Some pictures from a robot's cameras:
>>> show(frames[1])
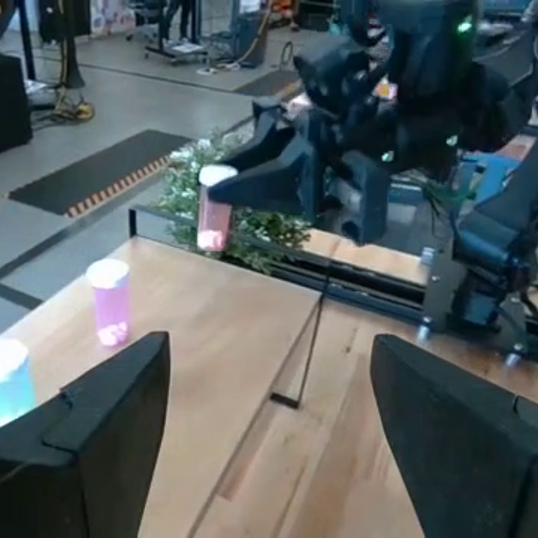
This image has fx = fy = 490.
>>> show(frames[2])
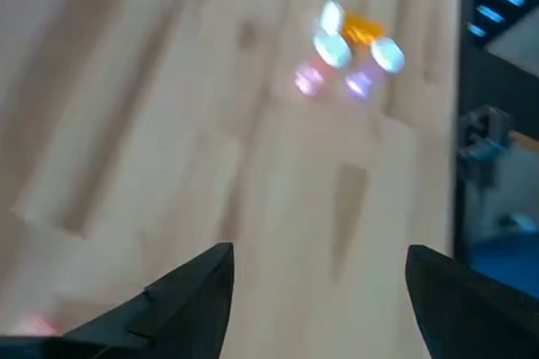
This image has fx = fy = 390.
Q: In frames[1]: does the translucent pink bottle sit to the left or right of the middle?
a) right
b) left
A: b
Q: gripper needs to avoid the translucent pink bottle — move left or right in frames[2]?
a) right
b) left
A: b
